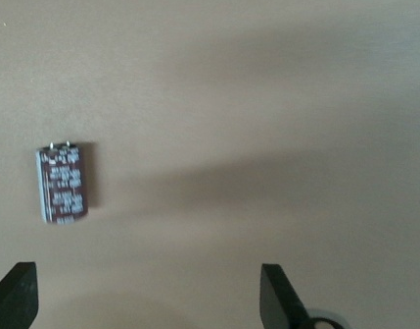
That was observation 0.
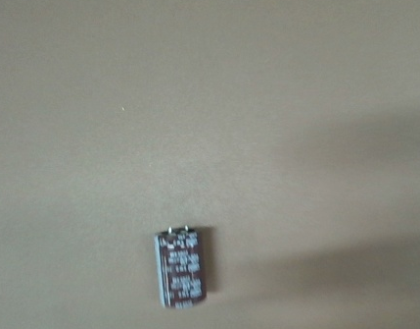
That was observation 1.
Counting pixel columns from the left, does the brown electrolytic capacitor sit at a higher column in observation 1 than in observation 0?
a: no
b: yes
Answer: b
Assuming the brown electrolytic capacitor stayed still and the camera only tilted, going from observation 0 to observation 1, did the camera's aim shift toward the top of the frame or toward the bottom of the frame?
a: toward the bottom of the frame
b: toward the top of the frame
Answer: b
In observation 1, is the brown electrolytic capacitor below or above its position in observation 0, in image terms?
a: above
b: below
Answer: b
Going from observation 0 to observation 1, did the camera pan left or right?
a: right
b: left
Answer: b
